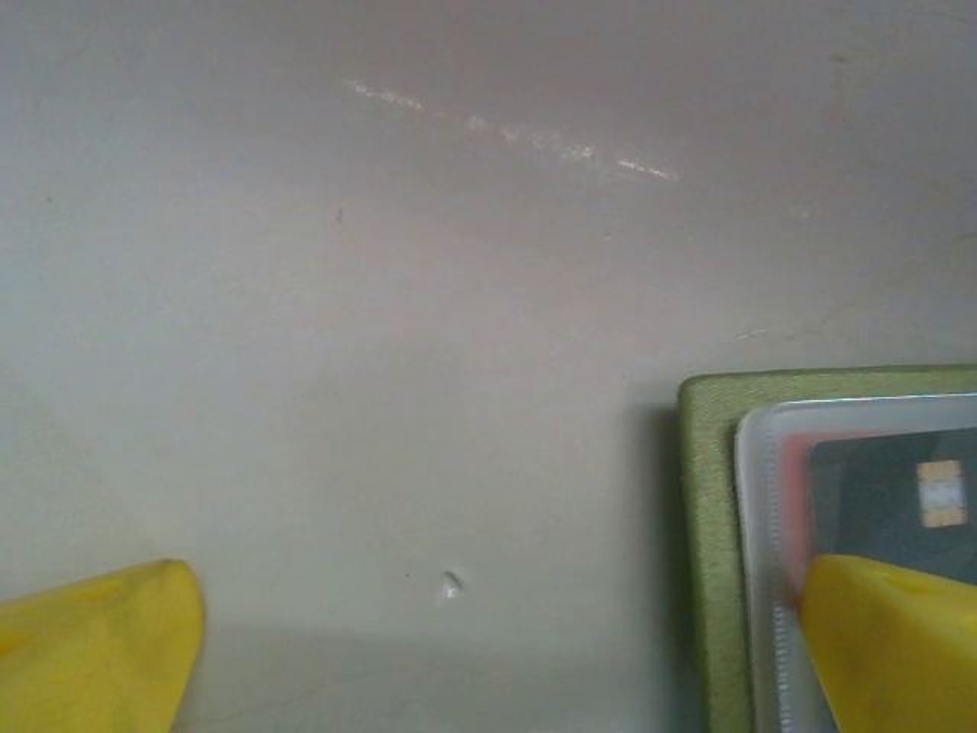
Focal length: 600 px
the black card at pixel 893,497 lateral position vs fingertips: Right: 6.5 cm.
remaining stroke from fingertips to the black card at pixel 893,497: 1.0 cm.
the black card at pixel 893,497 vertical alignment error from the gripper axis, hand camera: Up: 1.0 cm.
